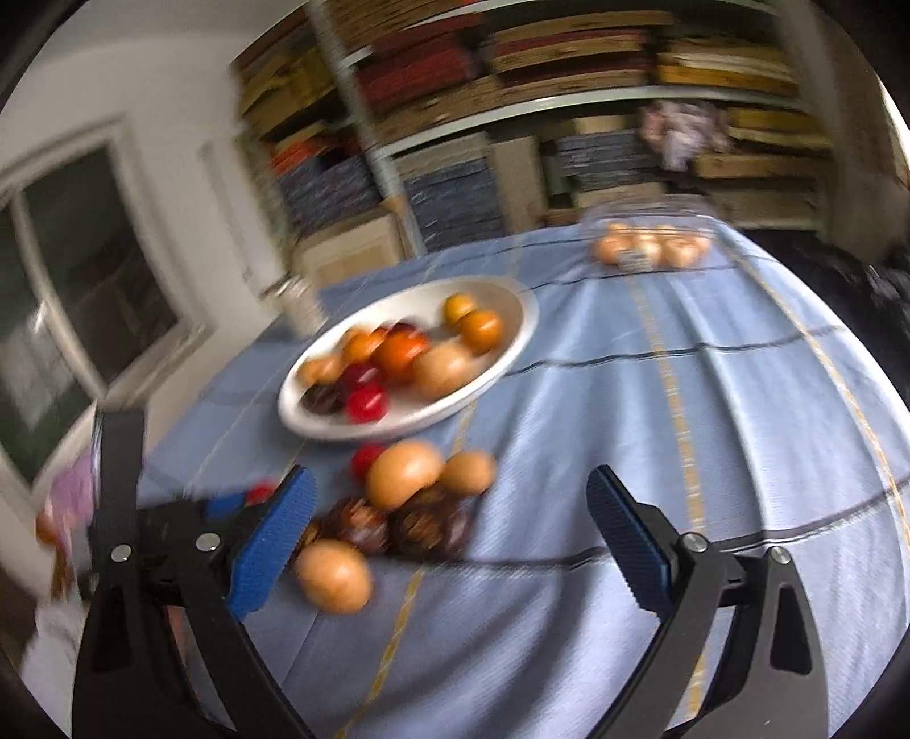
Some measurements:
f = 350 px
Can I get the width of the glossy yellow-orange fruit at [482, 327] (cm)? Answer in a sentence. Width-wise, the glossy yellow-orange fruit at [482, 327] comes in at 3.9 cm.
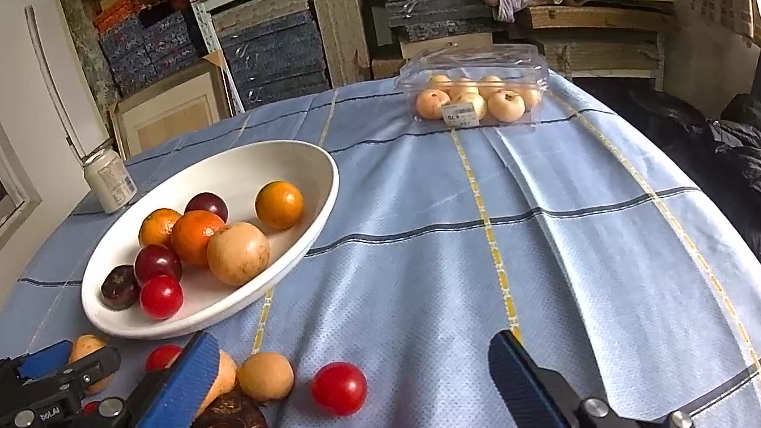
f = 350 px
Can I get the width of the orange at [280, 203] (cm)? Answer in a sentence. Width-wise, the orange at [280, 203] comes in at 3.8 cm.
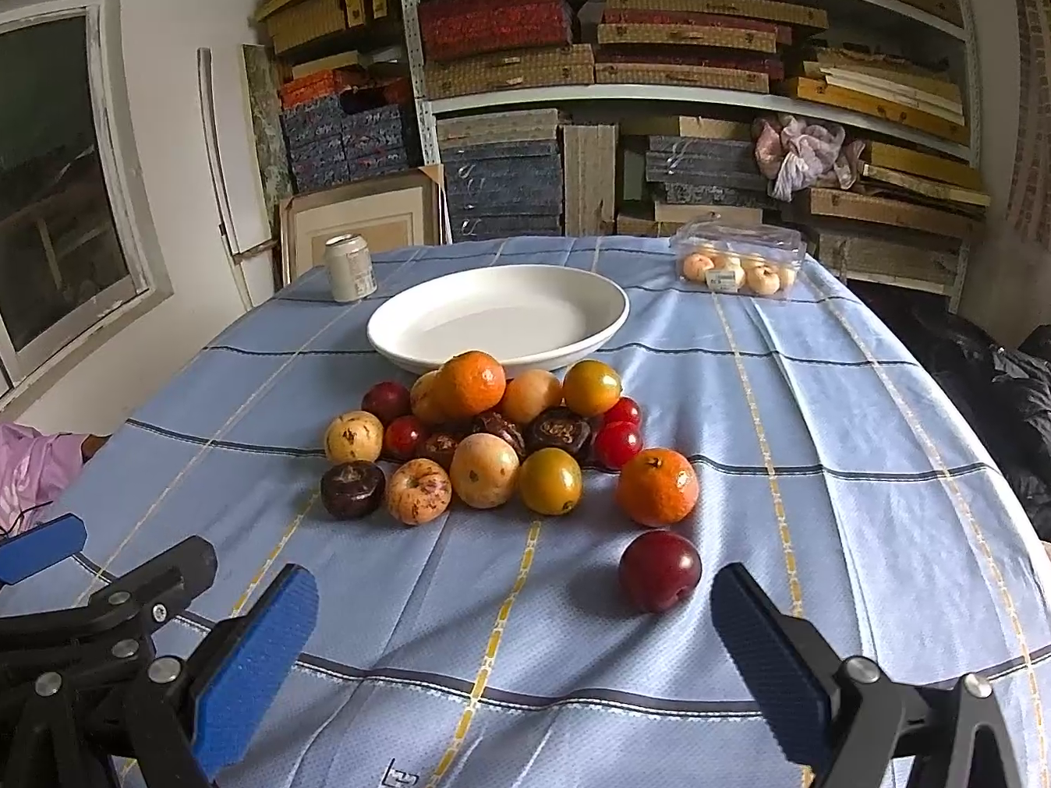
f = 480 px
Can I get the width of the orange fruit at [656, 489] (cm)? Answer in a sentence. Width-wise, the orange fruit at [656, 489] comes in at 4.5 cm.
